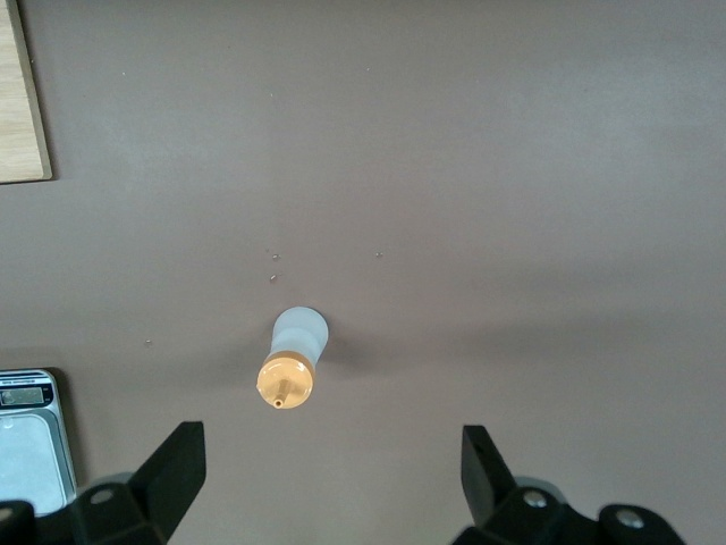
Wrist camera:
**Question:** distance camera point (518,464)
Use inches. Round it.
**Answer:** 24

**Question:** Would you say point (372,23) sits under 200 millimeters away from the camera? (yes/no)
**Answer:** no

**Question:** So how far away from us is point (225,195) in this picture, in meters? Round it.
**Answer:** 0.54

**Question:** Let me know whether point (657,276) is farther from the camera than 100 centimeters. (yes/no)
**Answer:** no

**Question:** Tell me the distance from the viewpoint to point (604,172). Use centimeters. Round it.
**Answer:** 54

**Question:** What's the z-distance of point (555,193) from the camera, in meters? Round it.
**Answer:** 0.55

